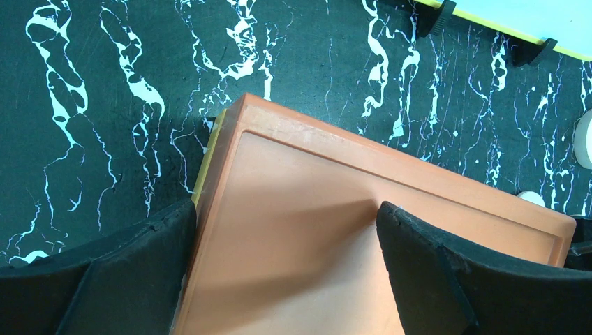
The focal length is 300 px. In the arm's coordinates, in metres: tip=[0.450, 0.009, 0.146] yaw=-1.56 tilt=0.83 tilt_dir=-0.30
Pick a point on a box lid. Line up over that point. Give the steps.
Box lid: pixel (336, 230)
Spot straight below the gripper: (285, 206)
Offset right in the picture ≈ 0.022 m
Offset up in the picture ≈ -0.011 m
Picture right, in the arm's axes = (cos(yaw), sin(yaw)) = (cos(-1.56), sin(-1.56)) = (0.011, -1.000)
Picture up, in the arm's axes = (-sin(yaw), cos(yaw)) = (1.000, 0.011)
Move = offset right × picture right + offset up × picture up = 0.022 × (0.011, -1.000) + (-0.011) × (1.000, 0.011) = (-0.011, -0.022) m
Target = tip + move = (0.450, 0.009) + (-0.011, -0.022) = (0.439, -0.013) m
Length of the move = √((-0.011)² + (-0.022)²) = 0.025 m
Lined up to begin with (within 0.02 m)? 0.025 ≥ 0.02, so no
